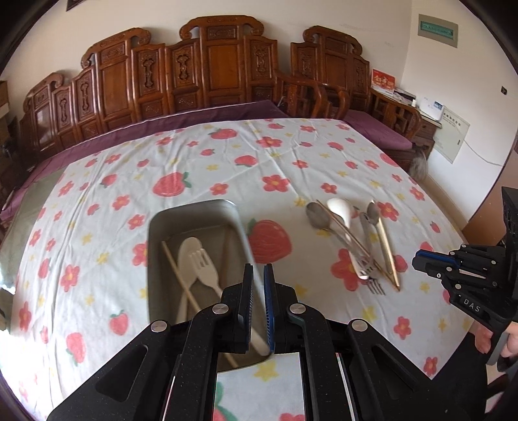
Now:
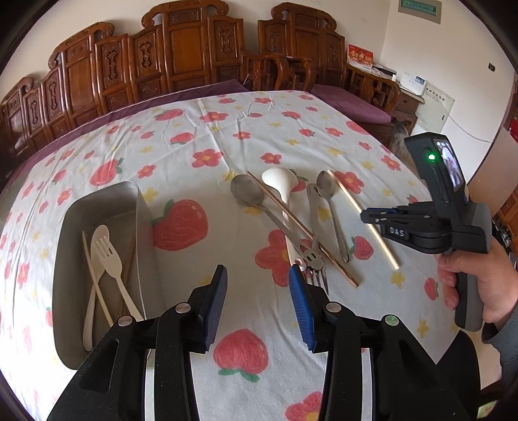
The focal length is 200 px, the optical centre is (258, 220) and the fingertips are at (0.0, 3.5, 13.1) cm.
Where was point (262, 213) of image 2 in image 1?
[331, 235]
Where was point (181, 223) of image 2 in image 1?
[266, 241]
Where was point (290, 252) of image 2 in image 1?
[355, 265]
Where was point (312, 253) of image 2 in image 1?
[370, 266]
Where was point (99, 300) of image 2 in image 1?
[193, 307]
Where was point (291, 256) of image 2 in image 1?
[356, 268]
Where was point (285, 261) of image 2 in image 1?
[352, 273]
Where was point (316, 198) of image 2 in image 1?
[366, 224]
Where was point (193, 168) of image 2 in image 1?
[265, 191]
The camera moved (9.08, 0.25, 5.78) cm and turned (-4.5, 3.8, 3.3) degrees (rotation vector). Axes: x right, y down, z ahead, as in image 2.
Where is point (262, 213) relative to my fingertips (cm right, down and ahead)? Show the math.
Same point in image 1: (331, 235)
Lens distortion: too large to triangulate
Depth by eye ≈ 25.2 cm
Right of the camera = (x - centre x) · depth / focal length = (262 - 258) · 25.2 / 200 = 0.5 cm
Down from the camera = (y - centre y) · depth / focal length = (213 - 220) · 25.2 / 200 = -0.9 cm
Offset = (right, down, depth) - fingertips = (0.5, -0.9, 25.2) - (0.0, 3.5, 13.1) = (0.5, -4.4, 12.1) cm
Between the fingers? no
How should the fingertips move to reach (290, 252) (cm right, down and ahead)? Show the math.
Same point in image 1: (355, 265)
Lens distortion: too large to triangulate
Depth by eye ≈ 21.3 cm
Right of the camera = (x - centre x) · depth / focal length = (290 - 258) · 21.3 / 200 = 3.4 cm
Down from the camera = (y - centre y) · depth / focal length = (252 - 220) · 21.3 / 200 = 3.4 cm
Offset = (right, down, depth) - fingertips = (3.4, 3.4, 21.3) - (0.0, 3.5, 13.1) = (3.4, -0.1, 8.2) cm
Between the fingers? no
